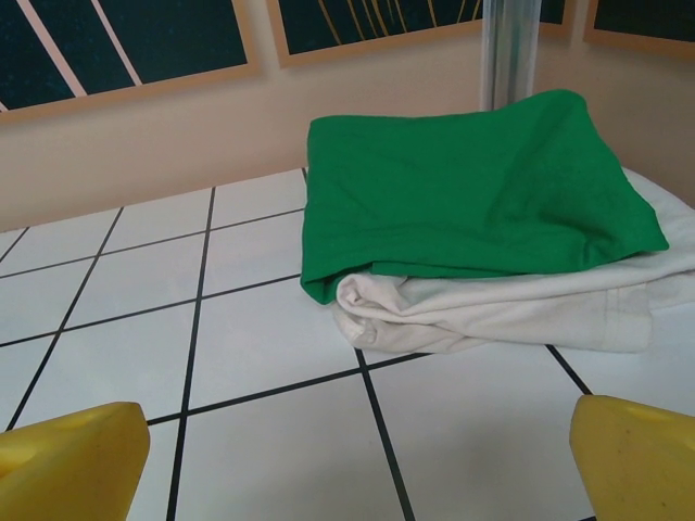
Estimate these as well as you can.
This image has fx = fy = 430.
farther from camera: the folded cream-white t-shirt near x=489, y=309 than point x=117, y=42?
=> Nope.
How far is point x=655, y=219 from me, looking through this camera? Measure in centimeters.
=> Estimated at 22 centimeters.
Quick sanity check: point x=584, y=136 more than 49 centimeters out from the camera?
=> Nope.
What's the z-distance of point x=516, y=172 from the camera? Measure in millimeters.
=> It's about 292 millimeters away.
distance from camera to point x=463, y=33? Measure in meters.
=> It's 0.45 meters away.
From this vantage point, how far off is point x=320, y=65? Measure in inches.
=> 17 inches.
